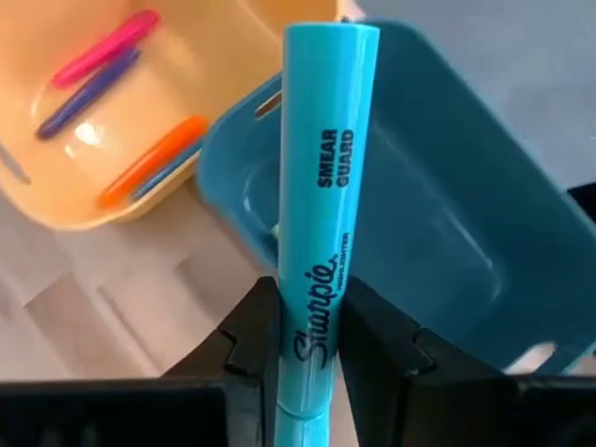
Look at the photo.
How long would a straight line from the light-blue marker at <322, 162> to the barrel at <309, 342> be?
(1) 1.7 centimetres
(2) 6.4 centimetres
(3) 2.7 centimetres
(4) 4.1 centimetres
(4) 4.1 centimetres
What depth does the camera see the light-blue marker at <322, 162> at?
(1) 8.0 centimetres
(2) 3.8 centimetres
(1) 8.0 centimetres
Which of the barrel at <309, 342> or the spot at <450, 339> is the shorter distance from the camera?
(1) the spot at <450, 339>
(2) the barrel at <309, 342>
(2) the barrel at <309, 342>
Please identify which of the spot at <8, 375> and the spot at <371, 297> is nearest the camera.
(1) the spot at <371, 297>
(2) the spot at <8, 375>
(1) the spot at <371, 297>
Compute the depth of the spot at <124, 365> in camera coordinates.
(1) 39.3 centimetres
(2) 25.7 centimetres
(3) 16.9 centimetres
(2) 25.7 centimetres
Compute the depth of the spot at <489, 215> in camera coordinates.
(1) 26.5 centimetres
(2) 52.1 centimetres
(1) 26.5 centimetres
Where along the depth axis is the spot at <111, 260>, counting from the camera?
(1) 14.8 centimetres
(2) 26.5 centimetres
(2) 26.5 centimetres
